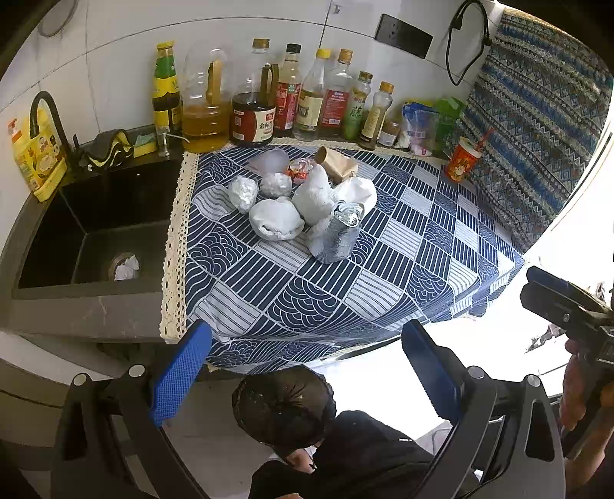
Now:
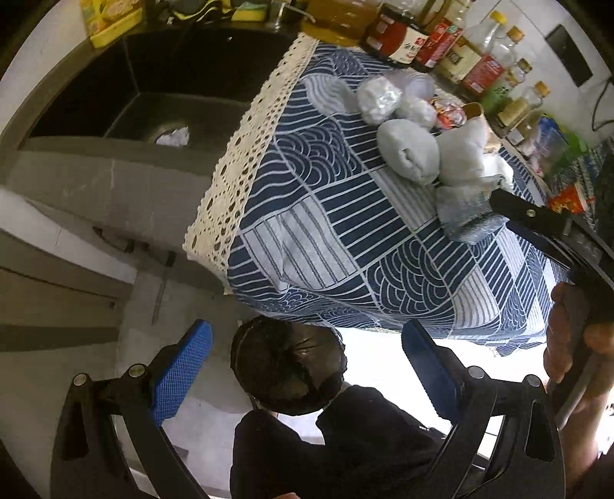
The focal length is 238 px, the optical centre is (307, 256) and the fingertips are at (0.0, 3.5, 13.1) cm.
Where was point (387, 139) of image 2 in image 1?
[252, 222]
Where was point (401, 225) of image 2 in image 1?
[284, 272]
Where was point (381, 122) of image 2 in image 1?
[249, 209]
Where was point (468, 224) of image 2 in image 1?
[333, 246]
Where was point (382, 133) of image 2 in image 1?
[250, 219]
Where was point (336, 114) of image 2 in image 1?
[221, 218]
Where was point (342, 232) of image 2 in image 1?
[244, 295]
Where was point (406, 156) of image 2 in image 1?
[266, 229]
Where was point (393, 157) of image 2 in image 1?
[260, 233]
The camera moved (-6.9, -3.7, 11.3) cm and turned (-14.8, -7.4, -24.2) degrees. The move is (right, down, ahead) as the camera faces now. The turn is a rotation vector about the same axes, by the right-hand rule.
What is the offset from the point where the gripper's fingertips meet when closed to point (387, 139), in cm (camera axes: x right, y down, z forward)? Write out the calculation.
Same point in image 1: (252, 222)
Lens distortion: too large to triangulate
Depth ≈ 19.5 cm
Right of the camera ≈ 7.4 cm
Down from the camera ≈ -11.0 cm
From the fingertips = (right, down, depth) − fingertips = (7.4, -11.0, 19.5) − (0.0, 3.5, 13.1) = (7.4, -14.5, 6.4) cm
Between the fingers? no
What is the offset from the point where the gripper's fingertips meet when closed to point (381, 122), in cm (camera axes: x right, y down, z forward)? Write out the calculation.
Same point in image 1: (249, 209)
Lens distortion: too large to triangulate
Depth ≈ 22.5 cm
Right of the camera ≈ 8.2 cm
Down from the camera ≈ -14.9 cm
From the fingertips = (right, down, depth) − fingertips = (8.2, -14.9, 22.5) − (0.0, 3.5, 13.1) = (8.2, -18.4, 9.4) cm
Between the fingers? no
